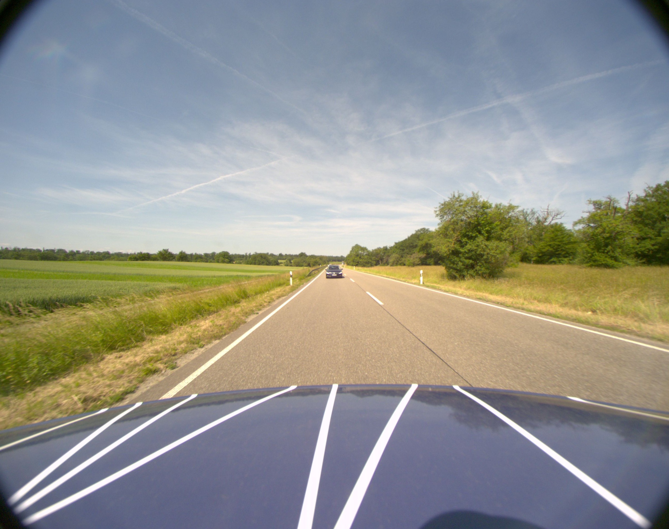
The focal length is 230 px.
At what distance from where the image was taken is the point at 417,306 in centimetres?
883

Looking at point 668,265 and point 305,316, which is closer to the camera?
point 305,316

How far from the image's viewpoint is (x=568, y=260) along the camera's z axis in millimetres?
52934

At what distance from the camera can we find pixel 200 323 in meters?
7.19

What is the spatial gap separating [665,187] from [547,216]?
39244mm

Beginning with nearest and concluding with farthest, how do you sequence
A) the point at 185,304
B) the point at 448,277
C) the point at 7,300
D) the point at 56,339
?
the point at 56,339 < the point at 185,304 < the point at 7,300 < the point at 448,277

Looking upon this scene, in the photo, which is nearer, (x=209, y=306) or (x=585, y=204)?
(x=209, y=306)

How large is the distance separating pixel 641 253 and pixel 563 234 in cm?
1495

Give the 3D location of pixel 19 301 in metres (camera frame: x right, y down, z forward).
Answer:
(-14.05, 1.52, 10.44)

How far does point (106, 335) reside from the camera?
16.0 ft

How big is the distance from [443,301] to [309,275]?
20.5m

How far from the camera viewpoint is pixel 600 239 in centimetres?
2869

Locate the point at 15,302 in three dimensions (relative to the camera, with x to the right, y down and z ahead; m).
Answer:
(-13.87, 1.55, 10.16)

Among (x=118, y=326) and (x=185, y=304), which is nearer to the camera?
(x=118, y=326)

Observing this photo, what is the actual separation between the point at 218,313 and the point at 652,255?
212 ft

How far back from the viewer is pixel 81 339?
503 centimetres

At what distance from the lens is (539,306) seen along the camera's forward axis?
9275 millimetres

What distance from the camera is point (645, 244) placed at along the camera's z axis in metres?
37.0

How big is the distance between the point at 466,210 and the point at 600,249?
2289cm

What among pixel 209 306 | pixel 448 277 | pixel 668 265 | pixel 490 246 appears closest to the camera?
pixel 209 306

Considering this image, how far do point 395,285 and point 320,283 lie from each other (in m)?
6.61

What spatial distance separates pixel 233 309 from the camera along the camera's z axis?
9618 millimetres

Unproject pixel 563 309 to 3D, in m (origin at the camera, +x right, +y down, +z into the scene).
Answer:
(8.08, 1.51, 8.33)
